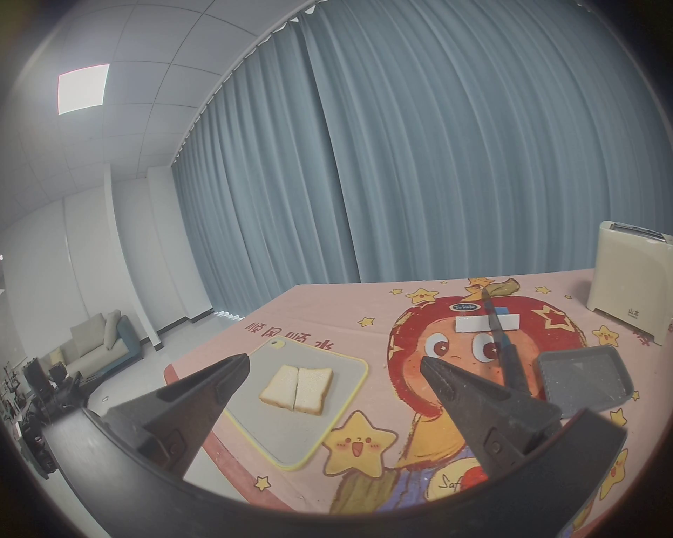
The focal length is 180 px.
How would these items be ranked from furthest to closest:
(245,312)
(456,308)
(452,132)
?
1. (245,312)
2. (452,132)
3. (456,308)

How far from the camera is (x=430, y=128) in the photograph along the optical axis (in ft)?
2.32

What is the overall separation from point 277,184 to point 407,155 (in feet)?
3.22

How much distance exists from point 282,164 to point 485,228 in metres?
1.37

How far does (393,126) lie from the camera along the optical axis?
792 mm

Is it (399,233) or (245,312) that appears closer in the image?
(399,233)

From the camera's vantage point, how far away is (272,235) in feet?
5.04

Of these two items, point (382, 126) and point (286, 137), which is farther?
point (286, 137)

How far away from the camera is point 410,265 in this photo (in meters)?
1.04

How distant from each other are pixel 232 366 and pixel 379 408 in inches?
8.01

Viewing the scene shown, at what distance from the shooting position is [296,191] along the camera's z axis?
1237mm

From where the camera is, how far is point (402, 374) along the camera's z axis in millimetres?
237

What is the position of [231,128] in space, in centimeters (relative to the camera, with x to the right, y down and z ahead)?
(-104.4, -140.1, 137.4)

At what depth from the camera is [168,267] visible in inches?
95.12

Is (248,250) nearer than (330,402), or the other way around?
(330,402)

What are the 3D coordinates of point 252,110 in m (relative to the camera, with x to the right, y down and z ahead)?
(-0.717, -1.359, 1.160)

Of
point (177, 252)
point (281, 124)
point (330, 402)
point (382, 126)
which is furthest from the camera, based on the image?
point (177, 252)

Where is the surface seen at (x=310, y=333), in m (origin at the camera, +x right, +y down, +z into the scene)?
(-0.058, 0.149, 0.403)

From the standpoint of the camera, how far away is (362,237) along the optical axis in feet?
3.57

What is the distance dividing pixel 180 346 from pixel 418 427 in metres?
3.04

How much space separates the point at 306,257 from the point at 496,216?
1254 mm

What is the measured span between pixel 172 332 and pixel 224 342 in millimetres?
3399

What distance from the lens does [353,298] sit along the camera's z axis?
1.743 ft
